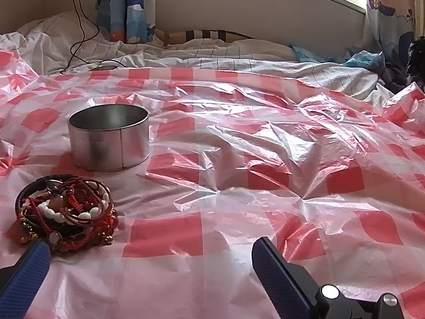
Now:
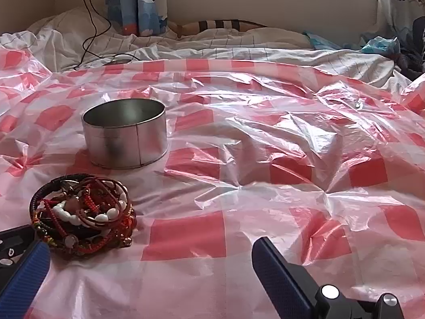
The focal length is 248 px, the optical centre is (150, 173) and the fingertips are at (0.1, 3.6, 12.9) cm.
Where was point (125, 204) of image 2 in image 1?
[107, 204]
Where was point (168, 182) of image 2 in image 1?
[149, 185]
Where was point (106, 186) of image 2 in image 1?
[89, 186]
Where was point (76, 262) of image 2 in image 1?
[59, 258]
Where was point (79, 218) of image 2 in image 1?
[63, 215]
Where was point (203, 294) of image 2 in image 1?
[182, 289]
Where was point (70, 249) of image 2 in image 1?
[54, 245]
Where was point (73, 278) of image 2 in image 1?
[57, 273]
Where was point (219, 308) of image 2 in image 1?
[197, 302]
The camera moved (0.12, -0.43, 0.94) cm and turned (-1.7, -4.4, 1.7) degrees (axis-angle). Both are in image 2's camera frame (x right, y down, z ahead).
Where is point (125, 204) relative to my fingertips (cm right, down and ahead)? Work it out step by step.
Same point in image 1: (107, 204)
Lens distortion: small
With the camera's turn undone = (107, 204) rotated by (1.7, 4.4, -1.7) degrees = (127, 197)
Disparity in y = 197 - 204 = -7 px, too small to triangulate
Estimated depth ≈ 19.3 cm
Right of the camera = (x - centre x) · depth / focal length = (125 - 150) · 19.3 / 248 = -1.9 cm
Down from the camera = (y - centre y) · depth / focal length = (204 - 173) · 19.3 / 248 = 2.4 cm
Offset = (right, down, depth) - fingertips = (-1.9, 2.4, 19.3) - (0.1, 3.6, 12.9) = (-2.0, -1.2, 6.4) cm
Would closing now pinch that exact spot? no
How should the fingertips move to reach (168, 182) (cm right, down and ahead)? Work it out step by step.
Same point in image 1: (149, 185)
Lens distortion: small
With the camera's turn undone = (149, 185) rotated by (1.7, 4.4, -1.7) degrees = (168, 177)
Disparity in y = 177 - 182 = -5 px, too small to triangulate
Estimated depth ≈ 24.1 cm
Right of the camera = (x - centre x) · depth / focal length = (168 - 150) · 24.1 / 248 = 1.7 cm
Down from the camera = (y - centre y) · depth / focal length = (182 - 173) · 24.1 / 248 = 0.9 cm
Offset = (right, down, depth) - fingertips = (1.7, 0.9, 24.1) - (0.1, 3.6, 12.9) = (1.6, -2.7, 11.2) cm
Would closing now pinch that exact spot? no
